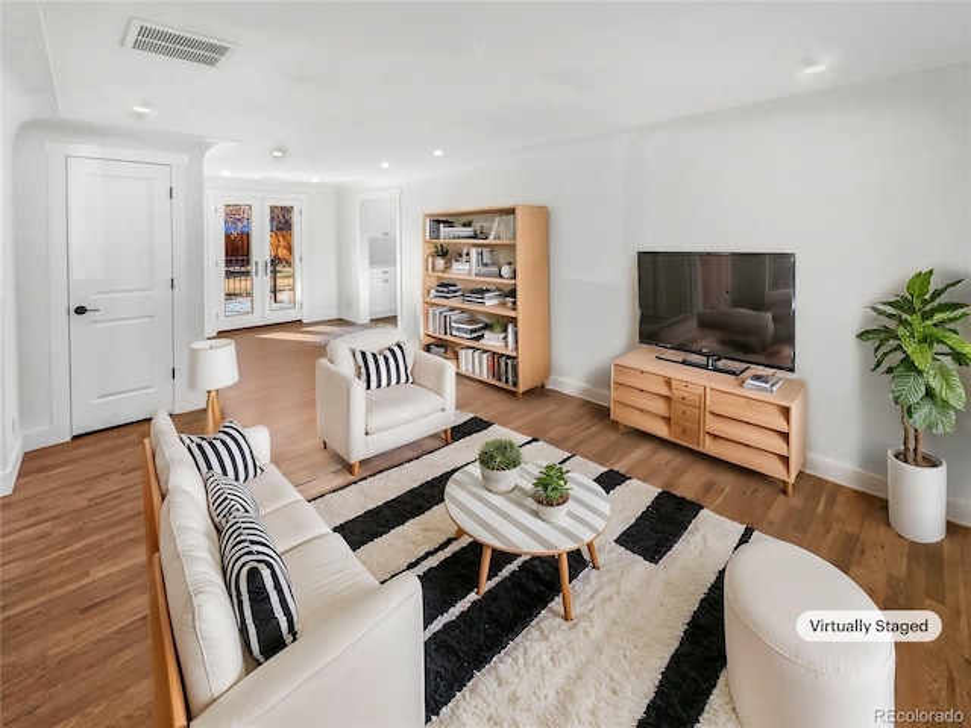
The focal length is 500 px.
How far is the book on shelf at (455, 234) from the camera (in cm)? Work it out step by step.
Opposite edges: (440, 233), (475, 233)
Physical size ≈ 37.3 cm
Size in the image = 475 − 440 = 35 px
Depth = focal length × physical size / size in the image = 500 × 37.3 / 35 = 532.9 cm
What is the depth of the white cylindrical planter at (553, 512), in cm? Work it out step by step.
Opposite edges: (534, 505), (569, 504)
Physical size ≈ 14.2 cm
Size in the image = √((569 − 534)² + (505 − 504)²) = 35 px
Depth = focal length × physical size / size in the image = 500 × 14.2 / 35 = 202.9 cm
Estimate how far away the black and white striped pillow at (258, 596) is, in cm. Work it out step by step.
Opposite edges: (236, 511), (276, 655)
Physical size ≈ 37.0 cm
Size in the image = √((276 − 236)² + (655 − 511)²) = 149 px
Depth = focal length × physical size / size in the image = 500 × 37.0 / 149 = 124.2 cm
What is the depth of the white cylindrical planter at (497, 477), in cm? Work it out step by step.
Opposite edges: (479, 470), (519, 470)
Physical size ≈ 18.3 cm
Size in the image = 519 − 479 = 40 px
Depth = focal length × physical size / size in the image = 500 × 18.3 / 40 = 228.8 cm
